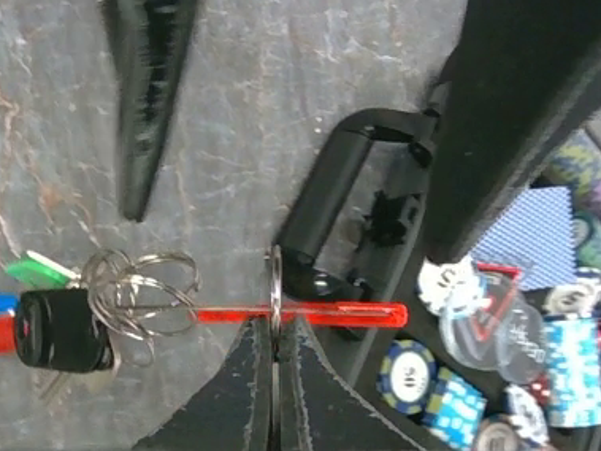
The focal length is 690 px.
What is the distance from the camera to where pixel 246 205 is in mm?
396

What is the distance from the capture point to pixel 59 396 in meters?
0.32

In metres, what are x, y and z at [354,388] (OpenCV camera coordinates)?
(0.028, 0.084, 0.352)

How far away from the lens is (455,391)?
1.257ft

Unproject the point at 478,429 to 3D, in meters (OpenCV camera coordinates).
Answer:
(0.107, 0.123, 0.410)

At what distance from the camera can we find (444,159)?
0.17 meters

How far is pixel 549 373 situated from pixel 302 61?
25.4cm

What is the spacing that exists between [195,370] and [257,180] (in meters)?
0.12

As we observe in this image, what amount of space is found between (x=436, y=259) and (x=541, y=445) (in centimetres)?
28.4

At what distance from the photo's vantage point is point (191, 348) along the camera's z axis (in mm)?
364

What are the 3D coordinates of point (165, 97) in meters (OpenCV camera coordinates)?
(-0.024, -0.023, 0.123)

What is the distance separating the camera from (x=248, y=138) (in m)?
0.40

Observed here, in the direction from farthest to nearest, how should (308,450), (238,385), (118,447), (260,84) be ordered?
1. (260,84)
2. (118,447)
3. (238,385)
4. (308,450)

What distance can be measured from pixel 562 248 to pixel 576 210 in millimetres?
69

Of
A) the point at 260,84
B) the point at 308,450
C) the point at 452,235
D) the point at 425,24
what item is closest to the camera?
the point at 308,450

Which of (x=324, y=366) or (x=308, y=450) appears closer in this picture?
(x=308, y=450)

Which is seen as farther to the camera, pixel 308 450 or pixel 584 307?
pixel 584 307

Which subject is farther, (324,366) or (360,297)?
(360,297)

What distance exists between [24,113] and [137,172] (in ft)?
0.74

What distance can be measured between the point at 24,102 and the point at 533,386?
0.34m

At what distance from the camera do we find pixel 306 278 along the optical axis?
1.243ft

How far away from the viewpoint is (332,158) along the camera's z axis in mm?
416

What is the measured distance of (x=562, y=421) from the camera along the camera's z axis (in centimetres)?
43.3
